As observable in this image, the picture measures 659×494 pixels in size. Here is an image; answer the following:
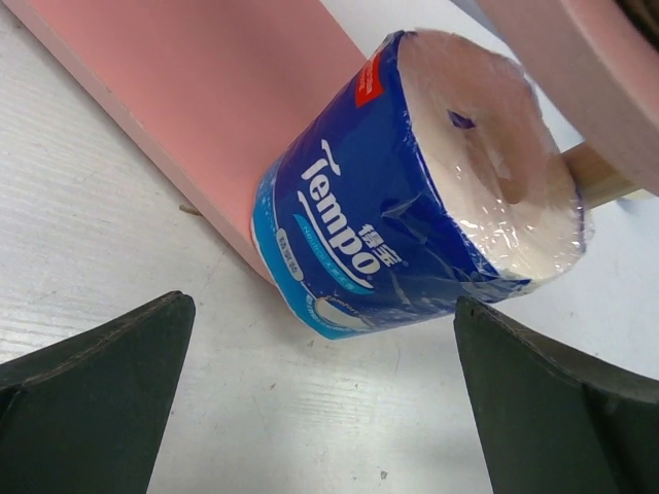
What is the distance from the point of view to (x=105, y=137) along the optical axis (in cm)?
23.1

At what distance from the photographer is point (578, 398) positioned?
0.235 feet

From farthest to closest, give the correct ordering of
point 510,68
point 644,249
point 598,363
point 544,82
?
point 644,249 > point 510,68 > point 544,82 > point 598,363

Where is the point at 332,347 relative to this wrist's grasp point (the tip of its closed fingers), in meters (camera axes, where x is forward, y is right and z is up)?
(0.114, 0.004, -0.041)

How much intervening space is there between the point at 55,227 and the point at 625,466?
22.4 centimetres

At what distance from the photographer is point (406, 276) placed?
15.8 cm

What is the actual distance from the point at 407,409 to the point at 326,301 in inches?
4.96

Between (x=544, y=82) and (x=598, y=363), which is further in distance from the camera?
(x=544, y=82)

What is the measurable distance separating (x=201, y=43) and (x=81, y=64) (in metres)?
0.066

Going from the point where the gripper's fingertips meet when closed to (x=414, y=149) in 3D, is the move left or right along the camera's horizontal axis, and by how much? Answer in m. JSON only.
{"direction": "right", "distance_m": 0.029}

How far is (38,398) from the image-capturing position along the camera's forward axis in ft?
0.244

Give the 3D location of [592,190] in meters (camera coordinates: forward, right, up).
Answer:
(0.188, 0.113, 0.024)

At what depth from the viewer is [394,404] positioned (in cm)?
27.4

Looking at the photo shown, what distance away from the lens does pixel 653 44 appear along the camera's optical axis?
0.127m

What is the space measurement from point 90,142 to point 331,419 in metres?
0.194

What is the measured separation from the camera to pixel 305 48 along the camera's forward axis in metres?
0.293

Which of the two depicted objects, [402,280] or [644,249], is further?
[644,249]

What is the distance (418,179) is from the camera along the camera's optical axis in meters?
0.138

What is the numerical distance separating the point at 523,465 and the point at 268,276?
156 mm

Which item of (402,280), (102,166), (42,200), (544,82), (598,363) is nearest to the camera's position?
(598,363)

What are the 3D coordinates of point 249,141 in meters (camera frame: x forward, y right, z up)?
(0.245, -0.043, 0.058)

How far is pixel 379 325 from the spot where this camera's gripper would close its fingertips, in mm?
56

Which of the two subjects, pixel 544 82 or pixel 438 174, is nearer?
pixel 544 82

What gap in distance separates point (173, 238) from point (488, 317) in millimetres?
171

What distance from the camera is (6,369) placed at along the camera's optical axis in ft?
0.275

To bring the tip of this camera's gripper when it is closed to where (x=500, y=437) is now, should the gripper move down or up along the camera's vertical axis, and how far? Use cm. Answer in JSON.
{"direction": "down", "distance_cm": 2.7}

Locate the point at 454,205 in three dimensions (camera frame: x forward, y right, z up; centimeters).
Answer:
(13.8, 3.9, 1.3)
